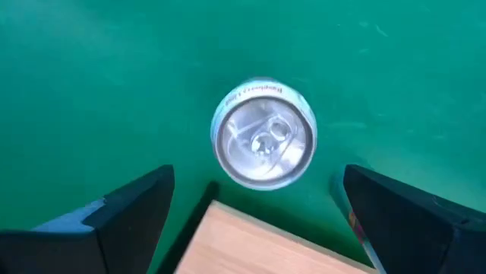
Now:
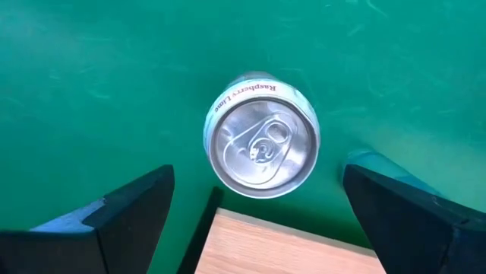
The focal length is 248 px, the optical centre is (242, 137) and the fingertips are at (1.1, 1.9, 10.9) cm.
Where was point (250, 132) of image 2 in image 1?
[254, 127]
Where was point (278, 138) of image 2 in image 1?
[278, 136]
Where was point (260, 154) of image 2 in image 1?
[261, 148]
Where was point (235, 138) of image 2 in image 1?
[239, 131]
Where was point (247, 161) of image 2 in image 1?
[248, 153]
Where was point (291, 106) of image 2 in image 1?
[294, 108]
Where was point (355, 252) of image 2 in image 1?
[335, 259]
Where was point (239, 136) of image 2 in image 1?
[243, 130]
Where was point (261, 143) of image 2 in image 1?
[263, 138]
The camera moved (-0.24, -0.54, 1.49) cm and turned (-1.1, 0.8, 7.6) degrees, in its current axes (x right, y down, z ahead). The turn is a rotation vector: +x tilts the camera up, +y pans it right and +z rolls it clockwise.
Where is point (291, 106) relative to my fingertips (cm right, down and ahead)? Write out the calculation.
In image 1: (294, 108)
Lens distortion: small
With the camera's turn undone = (294, 108) rotated by (1.1, -0.8, -7.6) degrees = (286, 97)
Shift in y = 97 - 106 = -9 px, too small to triangulate
Depth by eye: about 12.2 cm
Right of the camera = (x - centre x) * depth / focal length = (291 - 242) * 12.2 / 248 = 2.4 cm
Down from the camera = (y - centre y) * depth / focal length = (106 - 137) * 12.2 / 248 = -1.5 cm
From the fingertips = (right, down, depth) - fingertips = (2.4, -1.5, 12.2) - (1.1, 1.9, 10.9) = (1.3, -3.4, 1.3) cm
If I closed now, would that point be between the fingertips? no
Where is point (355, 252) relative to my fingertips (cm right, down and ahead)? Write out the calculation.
In image 1: (335, 259)
Lens distortion: small, but the point shifts too little to triangulate reliably
Depth by eye: about 24.1 cm
Right of the camera = (x - centre x) * depth / focal length = (355 - 242) * 24.1 / 248 = 11.0 cm
Down from the camera = (y - centre y) * depth / focal length = (252 - 137) * 24.1 / 248 = 11.2 cm
From the fingertips = (right, down, depth) - fingertips = (11.0, 11.2, 24.1) - (1.1, 1.9, 10.9) = (9.9, 9.3, 13.2) cm
If I closed now, would that point be between the fingertips? no
